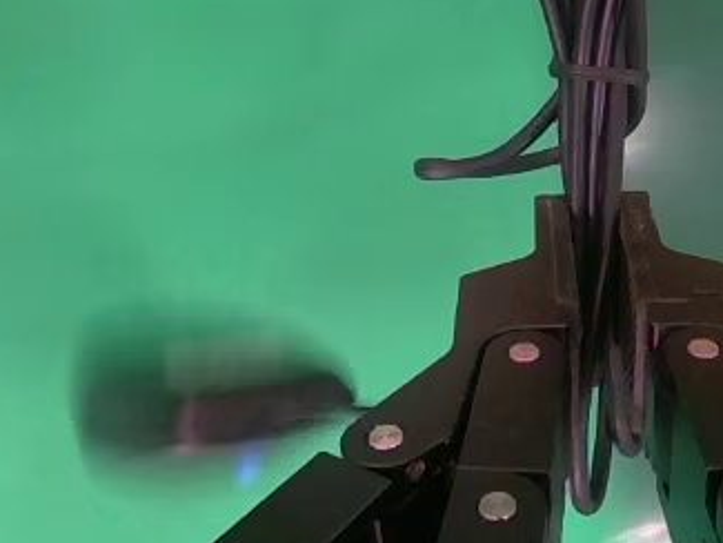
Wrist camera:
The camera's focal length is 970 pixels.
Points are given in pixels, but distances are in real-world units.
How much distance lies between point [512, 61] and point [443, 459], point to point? 323 mm
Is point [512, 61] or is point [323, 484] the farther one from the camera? Point [512, 61]
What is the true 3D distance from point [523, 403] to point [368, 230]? 288 mm
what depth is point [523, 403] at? 105 mm
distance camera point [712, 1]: 408 mm
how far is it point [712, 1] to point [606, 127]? 315 mm
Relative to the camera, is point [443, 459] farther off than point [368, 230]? Nope
